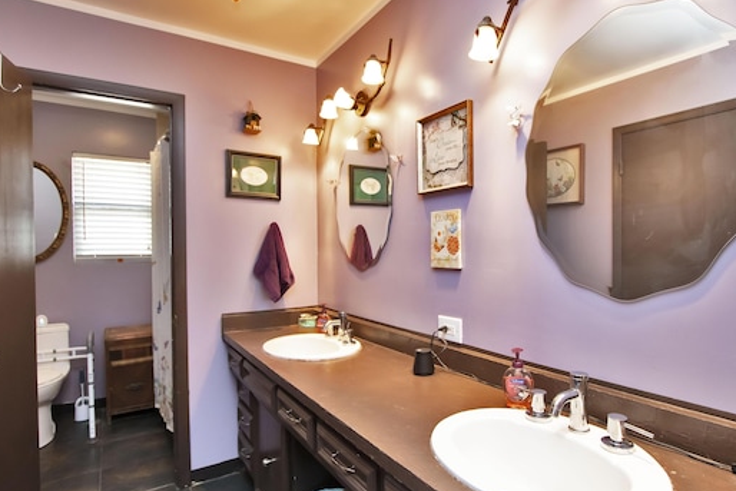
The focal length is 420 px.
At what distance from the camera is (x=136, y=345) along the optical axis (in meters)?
3.20

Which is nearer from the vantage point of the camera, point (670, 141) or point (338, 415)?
point (670, 141)

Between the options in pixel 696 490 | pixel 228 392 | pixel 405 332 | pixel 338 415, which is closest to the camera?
pixel 696 490

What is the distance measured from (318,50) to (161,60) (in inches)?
33.5

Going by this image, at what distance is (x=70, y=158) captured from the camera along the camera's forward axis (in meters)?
3.37

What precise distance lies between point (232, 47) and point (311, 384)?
6.48 ft

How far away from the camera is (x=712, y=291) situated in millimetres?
872

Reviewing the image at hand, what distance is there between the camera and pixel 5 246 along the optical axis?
1672mm

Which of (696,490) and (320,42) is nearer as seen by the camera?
(696,490)

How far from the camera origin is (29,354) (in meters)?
1.87

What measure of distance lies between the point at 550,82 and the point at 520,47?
18 cm

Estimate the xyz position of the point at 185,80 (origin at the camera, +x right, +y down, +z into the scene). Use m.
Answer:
(-0.98, -0.89, 2.33)

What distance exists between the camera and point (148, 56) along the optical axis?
7.40 feet

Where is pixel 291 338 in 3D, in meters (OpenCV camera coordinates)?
(-0.38, 0.47, 2.13)

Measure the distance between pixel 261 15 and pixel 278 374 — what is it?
1.76 metres

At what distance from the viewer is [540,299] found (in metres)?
1.25

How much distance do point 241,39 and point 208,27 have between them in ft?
0.58

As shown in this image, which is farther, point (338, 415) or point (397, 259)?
point (397, 259)

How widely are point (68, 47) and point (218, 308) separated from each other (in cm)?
145

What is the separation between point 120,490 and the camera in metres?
2.27

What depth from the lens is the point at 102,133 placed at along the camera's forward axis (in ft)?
11.4

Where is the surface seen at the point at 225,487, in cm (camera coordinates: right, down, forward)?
(-77, 131, 227)

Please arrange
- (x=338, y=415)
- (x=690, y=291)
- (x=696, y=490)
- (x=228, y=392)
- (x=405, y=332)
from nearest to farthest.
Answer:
1. (x=696, y=490)
2. (x=690, y=291)
3. (x=338, y=415)
4. (x=405, y=332)
5. (x=228, y=392)
